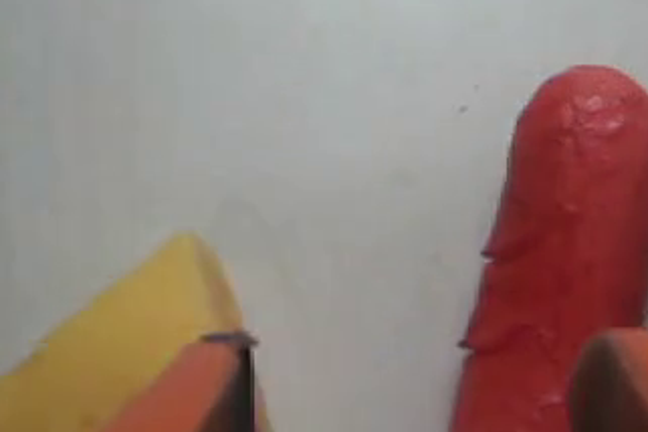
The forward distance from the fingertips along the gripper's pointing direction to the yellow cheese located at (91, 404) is 2.2 cm.
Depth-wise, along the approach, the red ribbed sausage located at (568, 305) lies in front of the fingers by 3.5 cm.
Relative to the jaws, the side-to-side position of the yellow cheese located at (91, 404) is 4.9 cm to the left.
